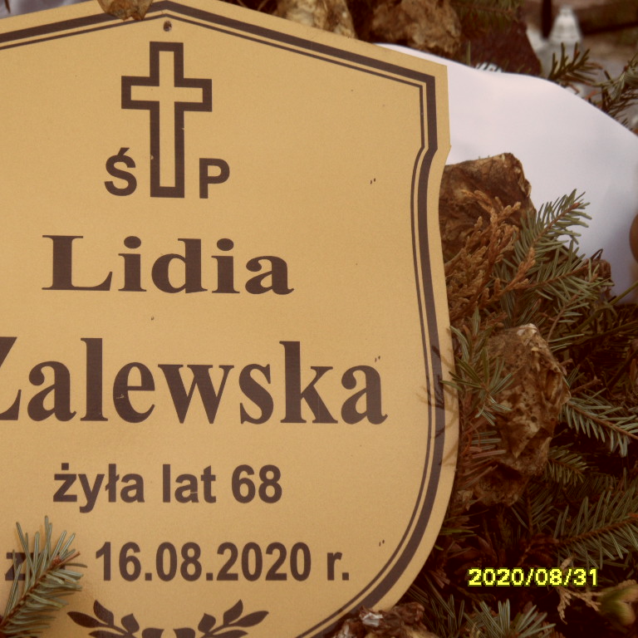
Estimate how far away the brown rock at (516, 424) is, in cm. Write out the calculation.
Edges: (530, 323), (512, 503)
True size ~ 7.1 cm
Size in the image = sqrt((530 - 512)**2 + (503 - 323)**2) = 181 px
Focal length ~ 1970 px
Distance = focal length * true size / size in the image = 1970 * 7.1 / 181 = 77.3 cm
